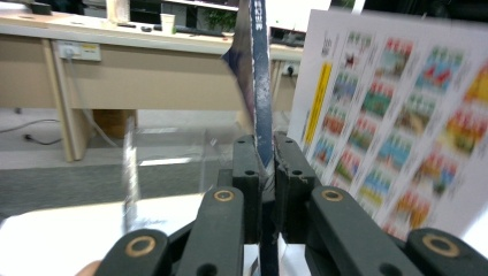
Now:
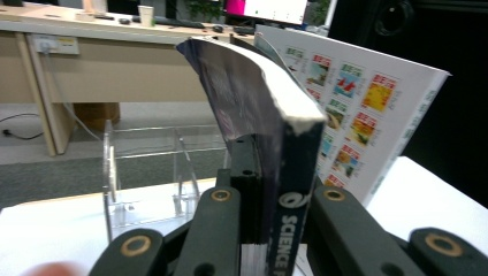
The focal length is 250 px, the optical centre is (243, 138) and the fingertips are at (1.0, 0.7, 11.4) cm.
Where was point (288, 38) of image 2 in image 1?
[352, 18]
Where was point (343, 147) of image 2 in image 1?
[430, 157]
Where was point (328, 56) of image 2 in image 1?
[410, 40]
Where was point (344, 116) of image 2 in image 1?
[432, 116]
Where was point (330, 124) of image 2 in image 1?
[409, 126]
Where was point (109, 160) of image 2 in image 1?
[132, 164]
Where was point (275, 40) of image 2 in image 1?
[334, 22]
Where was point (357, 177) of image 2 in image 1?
[453, 196]
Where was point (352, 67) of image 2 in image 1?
[448, 51]
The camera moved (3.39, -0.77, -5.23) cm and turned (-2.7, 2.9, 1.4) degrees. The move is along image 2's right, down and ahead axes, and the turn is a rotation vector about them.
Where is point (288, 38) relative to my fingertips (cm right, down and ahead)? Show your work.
In image 1: (352, 18)
Lens distortion: small
Corrected for the turn = (352, 18) rotated by (2.7, -2.9, -1.4) degrees = (337, 3)
Shift in x = 337 − 288 = 49 px
Pixels from centre = 337 − 243 = 94 px
Depth = (focal length × move right − pixels from centre × move ahead) ÷ shift = (250 × 3.39 − 94 × (-5.23)) ÷ 49 = (847.5 − (-491.62)) ÷ 49 = 1339.12 ÷ 49 = 27.3 cm
Right of the camera = (x − centre x) × depth ÷ focal length = (288 − 243) × 27.3 ÷ 250 = 4.9 cm
Down from the camera = (y − centre y) × depth ÷ focal length = (38 − 138) × 27.3 ÷ 250 = -10.9 cm
From the fingertips = (right, down, depth) − fingertips = (4.9, -10.9, 27.3) − (1.0, 0.7, 11.4) = (3.9, -11.6, 15.9) cm
Is that point where the fingertips would close? no
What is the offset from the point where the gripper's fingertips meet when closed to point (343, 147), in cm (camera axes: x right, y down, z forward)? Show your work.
In image 1: (430, 157)
Lens distortion: small
Corrected for the turn = (430, 157) rotated by (2.7, -2.9, -1.4) degrees = (411, 140)
Shift in x = 411 − 343 = 68 px
Pixels from centre = 411 − 243 = 168 px
Depth = (focal length × move right − pixels from centre × move ahead) ÷ shift = (250 × 3.39 − 168 × (-5.23)) ÷ 68 = (847.5 − (-878.64)) ÷ 68 = 1726.14 ÷ 68 = 25.4 cm
Right of the camera = (x − centre x) × depth ÷ focal length = (343 − 243) × 25.4 ÷ 250 = 10.2 cm
Down from the camera = (y − centre y) × depth ÷ focal length = (147 − 138) × 25.4 ÷ 250 = 0.9 cm
From the fingertips = (right, down, depth) − fingertips = (10.2, 0.9, 25.4) − (1.0, 0.7, 11.4) = (9.2, 0.2, 14.0) cm
Is that point where the fingertips would close? no
